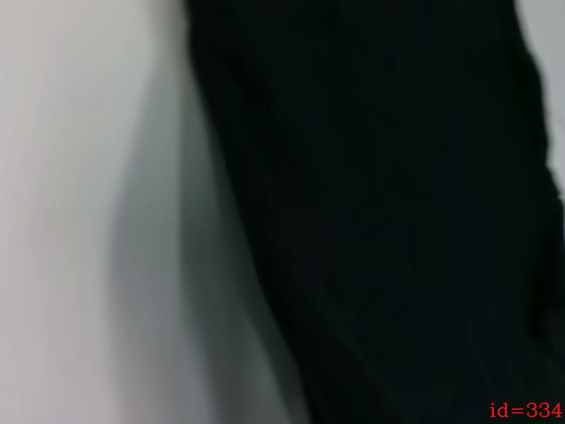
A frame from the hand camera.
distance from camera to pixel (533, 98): 572 millimeters
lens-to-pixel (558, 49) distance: 824 millimeters
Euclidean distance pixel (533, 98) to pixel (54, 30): 516 millimeters
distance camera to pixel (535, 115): 568 millimeters
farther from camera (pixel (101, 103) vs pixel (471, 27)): Pixel (471, 27)
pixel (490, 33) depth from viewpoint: 544 millimeters
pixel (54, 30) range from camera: 196 millimeters
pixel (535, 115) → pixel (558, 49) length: 335 millimeters
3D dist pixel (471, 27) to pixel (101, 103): 418 millimeters
